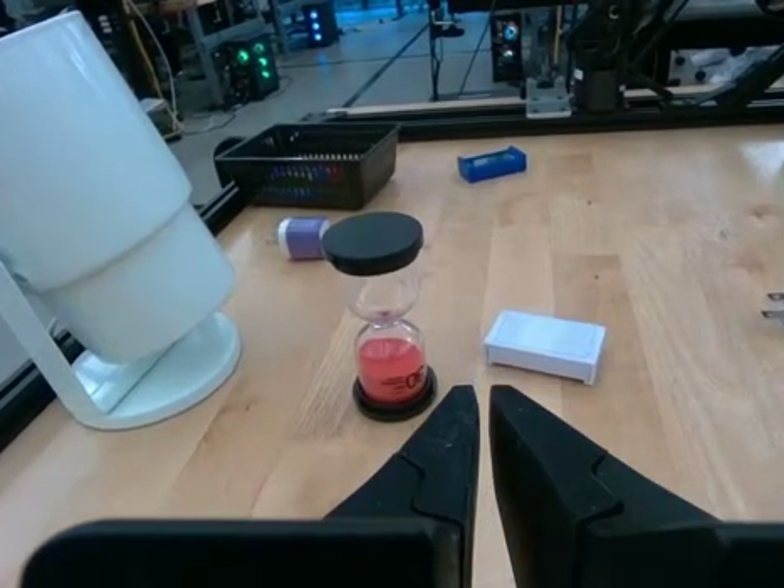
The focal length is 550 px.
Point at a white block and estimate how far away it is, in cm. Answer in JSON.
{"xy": [541, 343], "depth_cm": 29.5}
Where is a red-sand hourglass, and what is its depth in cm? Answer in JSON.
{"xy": [373, 244], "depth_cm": 23.6}
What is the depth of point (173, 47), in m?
3.650
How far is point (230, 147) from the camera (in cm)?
58.4
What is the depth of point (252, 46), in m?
3.884
